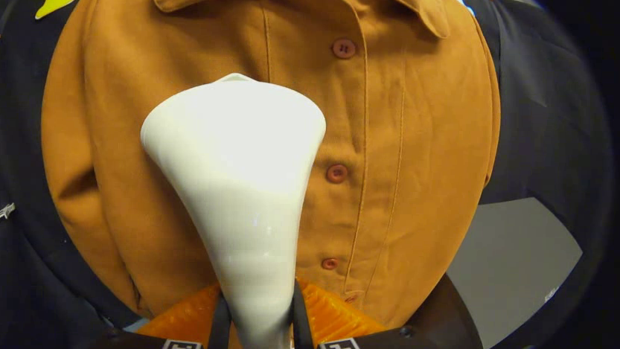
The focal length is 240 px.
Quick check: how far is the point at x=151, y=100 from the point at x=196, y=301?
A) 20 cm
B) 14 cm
B
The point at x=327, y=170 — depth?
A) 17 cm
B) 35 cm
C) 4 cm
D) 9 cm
A
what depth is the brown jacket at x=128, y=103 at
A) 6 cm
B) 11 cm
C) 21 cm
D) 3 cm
B
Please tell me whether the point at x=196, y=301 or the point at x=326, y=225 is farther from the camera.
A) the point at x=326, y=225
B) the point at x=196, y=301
A
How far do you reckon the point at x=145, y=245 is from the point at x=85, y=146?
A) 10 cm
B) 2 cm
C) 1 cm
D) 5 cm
A
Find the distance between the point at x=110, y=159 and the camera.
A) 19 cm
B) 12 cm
B
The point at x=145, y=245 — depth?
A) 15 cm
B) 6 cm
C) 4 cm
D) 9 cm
A
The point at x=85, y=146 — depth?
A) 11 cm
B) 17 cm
A
